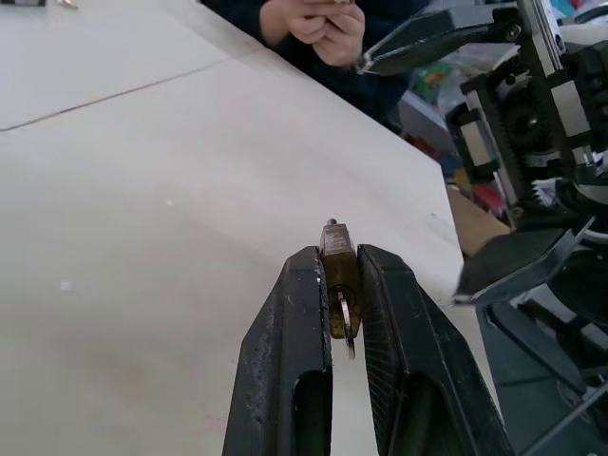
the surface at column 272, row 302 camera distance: 7.5 centimetres
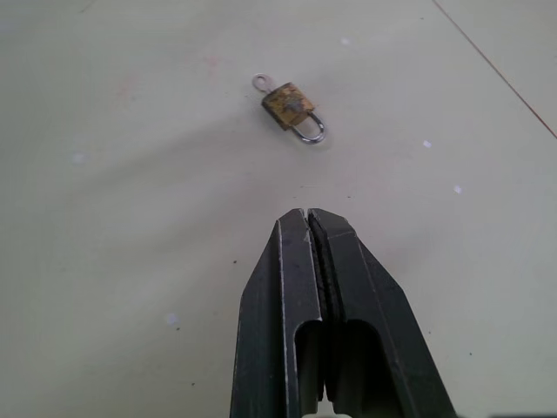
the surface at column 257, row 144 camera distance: 19.8 centimetres
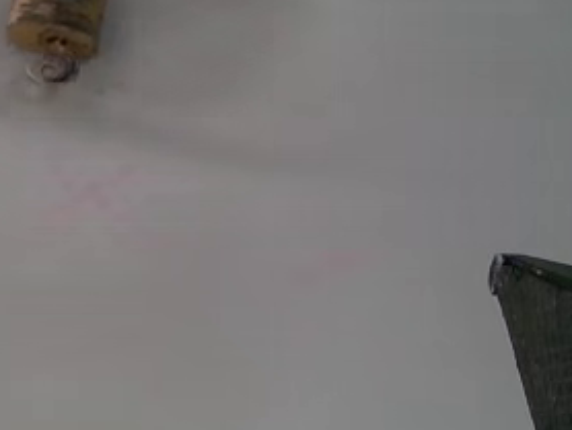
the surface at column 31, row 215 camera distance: 16.5 centimetres
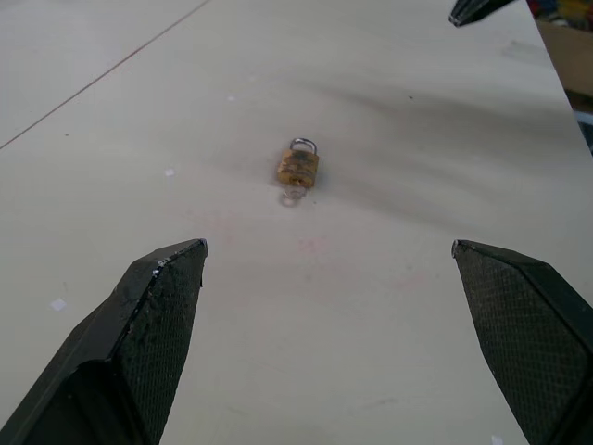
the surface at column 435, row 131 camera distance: 26.9 centimetres
